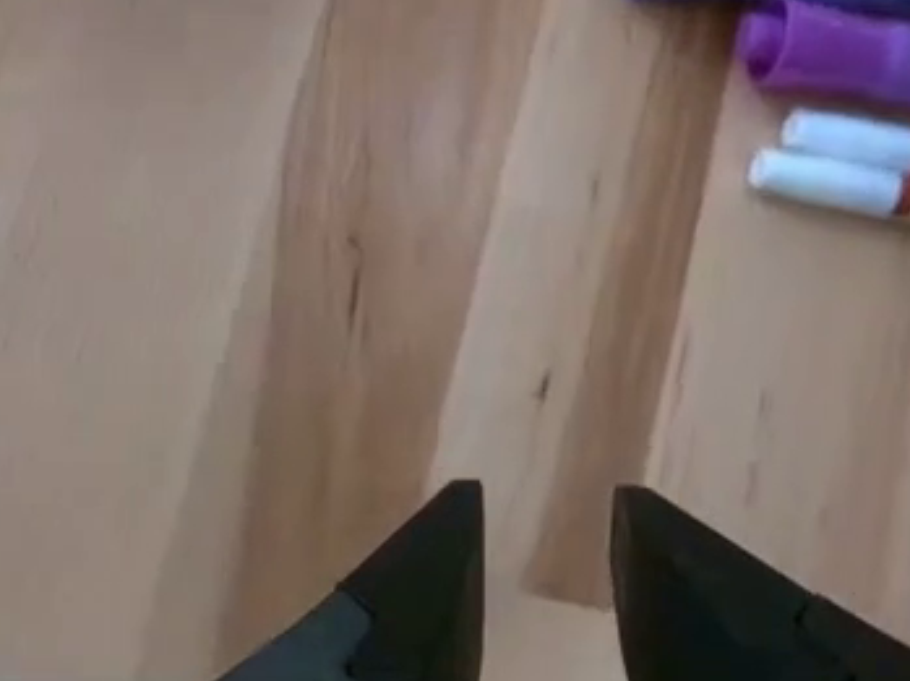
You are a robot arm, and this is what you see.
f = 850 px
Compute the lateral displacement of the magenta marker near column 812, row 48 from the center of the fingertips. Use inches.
2.3 inches to the right
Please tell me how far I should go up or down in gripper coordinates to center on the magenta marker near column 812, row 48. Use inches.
2.4 inches up
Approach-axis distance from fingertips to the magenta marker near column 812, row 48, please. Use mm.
97 millimetres
